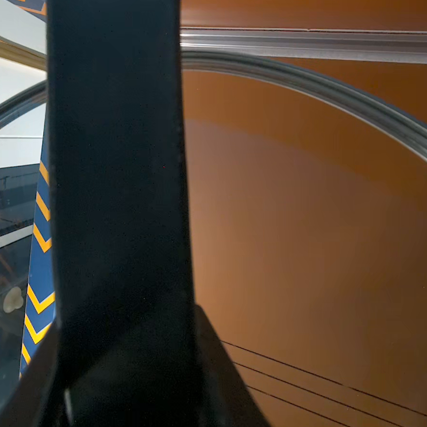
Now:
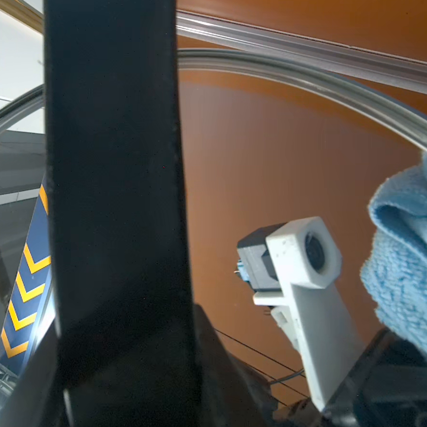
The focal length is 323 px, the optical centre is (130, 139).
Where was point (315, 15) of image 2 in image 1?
[261, 8]
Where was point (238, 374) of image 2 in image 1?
on the gripper
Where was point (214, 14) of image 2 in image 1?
hidden
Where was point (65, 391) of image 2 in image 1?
on the gripper
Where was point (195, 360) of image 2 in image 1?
on the gripper
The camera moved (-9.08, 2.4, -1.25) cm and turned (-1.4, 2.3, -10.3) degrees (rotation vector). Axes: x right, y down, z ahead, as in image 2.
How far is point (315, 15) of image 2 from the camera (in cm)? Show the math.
In image 1: (261, 8)
Lens distortion: small, but non-square pixels can throw off triangulation
Depth by eye ≈ 57.8 cm
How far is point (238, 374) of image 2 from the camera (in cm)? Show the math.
In image 1: it moves with the camera, so can't triangulate
Depth by eye ≈ 6.8 cm
